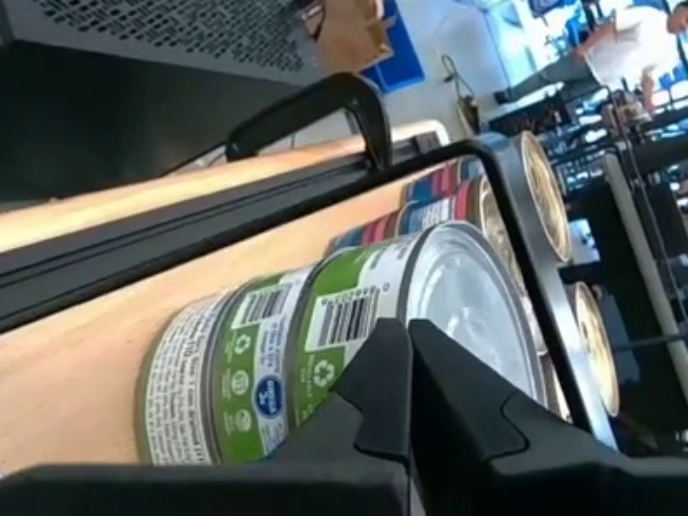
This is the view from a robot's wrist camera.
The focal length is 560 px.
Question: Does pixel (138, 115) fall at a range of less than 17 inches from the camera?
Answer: no

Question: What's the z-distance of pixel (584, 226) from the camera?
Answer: 33.5 inches

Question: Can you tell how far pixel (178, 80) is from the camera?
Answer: 29.7 inches

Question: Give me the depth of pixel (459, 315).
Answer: 5.7 inches

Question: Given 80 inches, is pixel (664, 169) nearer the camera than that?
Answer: yes

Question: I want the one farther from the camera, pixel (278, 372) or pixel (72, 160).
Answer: pixel (72, 160)

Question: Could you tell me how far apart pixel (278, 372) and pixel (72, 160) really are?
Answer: 32.7 inches

